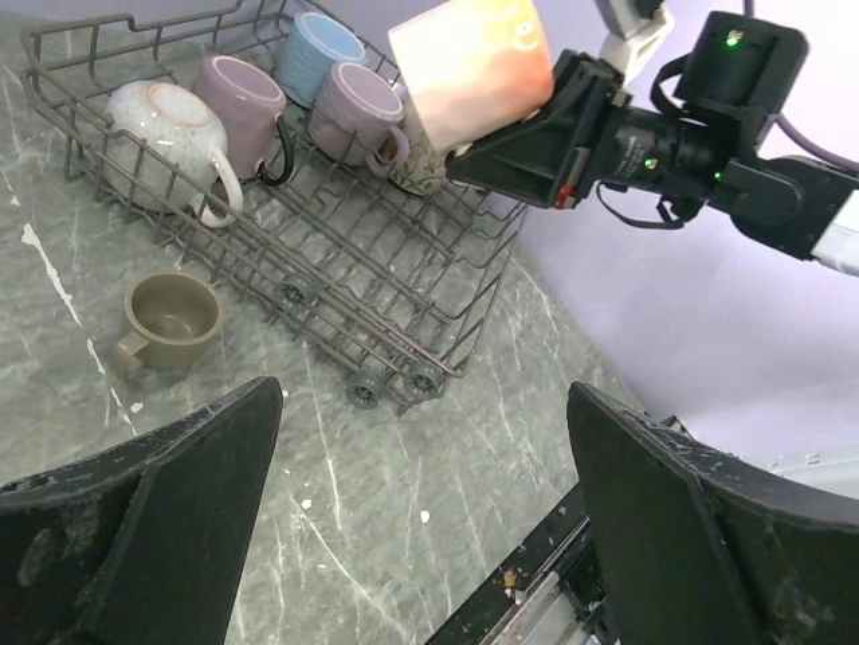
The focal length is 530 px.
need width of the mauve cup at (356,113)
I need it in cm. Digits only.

12.1

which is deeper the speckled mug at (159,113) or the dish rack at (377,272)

dish rack

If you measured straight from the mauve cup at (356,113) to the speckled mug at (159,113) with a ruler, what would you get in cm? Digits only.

25.4

